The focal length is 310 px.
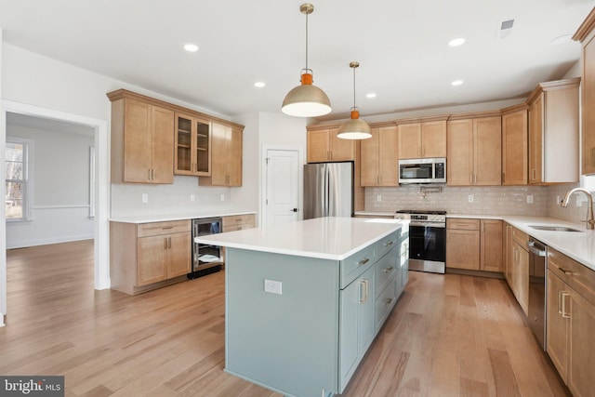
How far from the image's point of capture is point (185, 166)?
15.1 feet

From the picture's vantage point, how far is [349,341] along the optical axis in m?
1.81

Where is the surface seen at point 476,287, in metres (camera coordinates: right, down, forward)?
(2.29, 1.14, 3.97)

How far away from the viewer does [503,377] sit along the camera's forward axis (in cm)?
203

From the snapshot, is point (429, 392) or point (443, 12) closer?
point (429, 392)

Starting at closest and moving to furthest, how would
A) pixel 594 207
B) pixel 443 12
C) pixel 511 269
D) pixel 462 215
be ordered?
pixel 443 12 < pixel 594 207 < pixel 511 269 < pixel 462 215

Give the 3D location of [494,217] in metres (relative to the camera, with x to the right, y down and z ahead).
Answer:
(2.77, 0.26, 4.38)

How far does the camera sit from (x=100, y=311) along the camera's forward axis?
10.2 feet

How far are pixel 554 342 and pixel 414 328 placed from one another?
100 centimetres

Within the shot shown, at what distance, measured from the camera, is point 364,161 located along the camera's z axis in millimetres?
5398

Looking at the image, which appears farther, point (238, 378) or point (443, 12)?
point (443, 12)

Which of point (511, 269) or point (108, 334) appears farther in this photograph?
point (511, 269)

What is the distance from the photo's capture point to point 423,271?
475 cm

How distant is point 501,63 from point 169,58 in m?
3.65

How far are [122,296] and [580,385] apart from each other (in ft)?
13.2

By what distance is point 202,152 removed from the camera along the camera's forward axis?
4.88 meters

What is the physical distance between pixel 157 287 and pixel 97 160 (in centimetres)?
174

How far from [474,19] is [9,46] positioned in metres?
4.35

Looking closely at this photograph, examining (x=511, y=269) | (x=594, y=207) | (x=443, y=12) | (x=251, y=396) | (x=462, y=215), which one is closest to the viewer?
(x=251, y=396)

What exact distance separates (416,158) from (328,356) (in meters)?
4.01

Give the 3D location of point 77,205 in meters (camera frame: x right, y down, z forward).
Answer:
(-5.41, 0.18, 7.64)

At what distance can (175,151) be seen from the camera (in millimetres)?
4359

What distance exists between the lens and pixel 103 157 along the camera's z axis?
12.6ft
